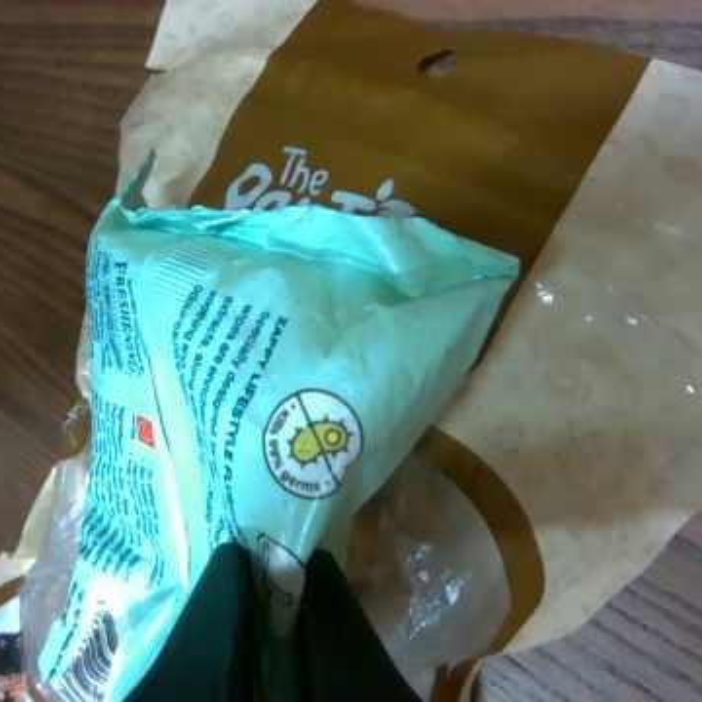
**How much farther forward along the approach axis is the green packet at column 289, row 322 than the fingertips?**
Around 8 mm forward.

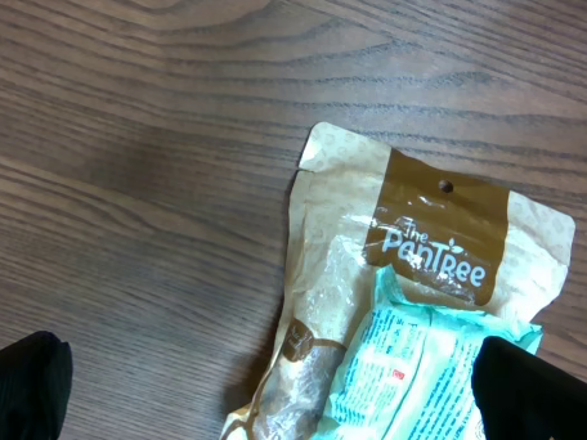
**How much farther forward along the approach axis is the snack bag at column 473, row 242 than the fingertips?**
Around 111 mm forward.

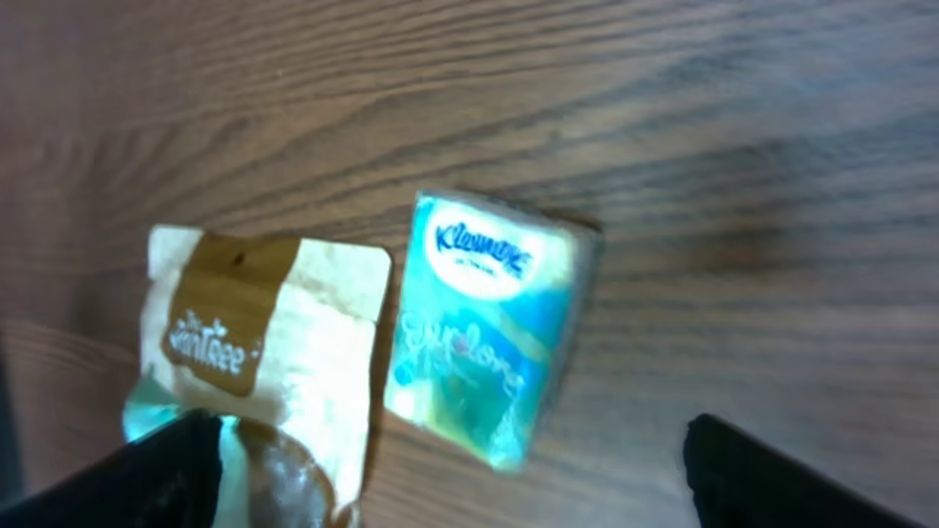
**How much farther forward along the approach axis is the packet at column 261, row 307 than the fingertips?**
Around 91 mm forward.

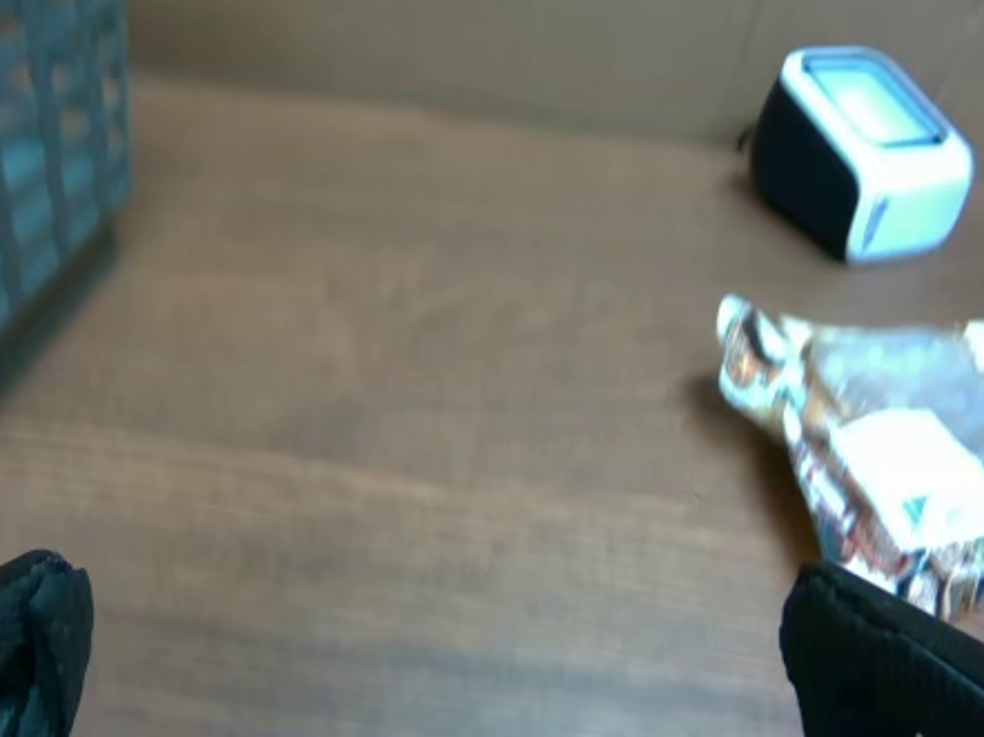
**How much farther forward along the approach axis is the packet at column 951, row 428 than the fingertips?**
Around 160 mm forward.

